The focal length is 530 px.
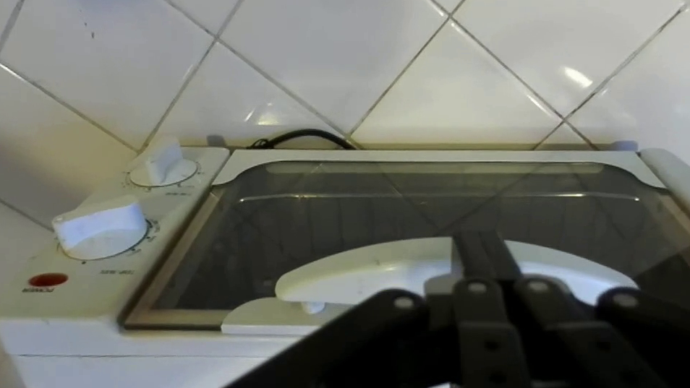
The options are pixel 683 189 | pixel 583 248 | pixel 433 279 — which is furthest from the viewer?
pixel 683 189

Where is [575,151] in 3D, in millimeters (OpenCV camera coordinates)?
(157, -29, 352)

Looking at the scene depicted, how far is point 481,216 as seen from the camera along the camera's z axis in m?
0.303

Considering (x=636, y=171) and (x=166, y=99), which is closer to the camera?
(x=636, y=171)

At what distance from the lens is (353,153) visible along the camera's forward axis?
36.9cm

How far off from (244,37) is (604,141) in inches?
10.40

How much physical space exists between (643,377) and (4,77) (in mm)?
442

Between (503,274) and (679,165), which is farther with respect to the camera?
(679,165)

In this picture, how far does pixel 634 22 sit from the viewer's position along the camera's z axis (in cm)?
33.4

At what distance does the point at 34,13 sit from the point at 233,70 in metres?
0.135

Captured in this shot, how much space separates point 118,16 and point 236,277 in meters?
0.213

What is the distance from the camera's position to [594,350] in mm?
93

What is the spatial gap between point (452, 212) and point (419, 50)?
0.119 metres

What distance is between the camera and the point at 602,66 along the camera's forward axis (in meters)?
0.349

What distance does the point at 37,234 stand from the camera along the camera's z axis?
1.531 feet

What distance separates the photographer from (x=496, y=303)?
0.390 feet

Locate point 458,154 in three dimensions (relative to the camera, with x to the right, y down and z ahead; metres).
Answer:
(0.079, -0.027, 0.361)

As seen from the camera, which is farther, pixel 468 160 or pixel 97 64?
pixel 97 64

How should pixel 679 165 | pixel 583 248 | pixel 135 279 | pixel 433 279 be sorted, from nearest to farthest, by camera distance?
pixel 433 279
pixel 135 279
pixel 583 248
pixel 679 165

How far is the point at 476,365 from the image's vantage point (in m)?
0.091

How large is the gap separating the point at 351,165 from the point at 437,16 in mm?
113

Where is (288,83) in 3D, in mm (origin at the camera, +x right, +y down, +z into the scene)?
(-39, -78, 378)

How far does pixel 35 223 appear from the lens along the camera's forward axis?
46.1 centimetres
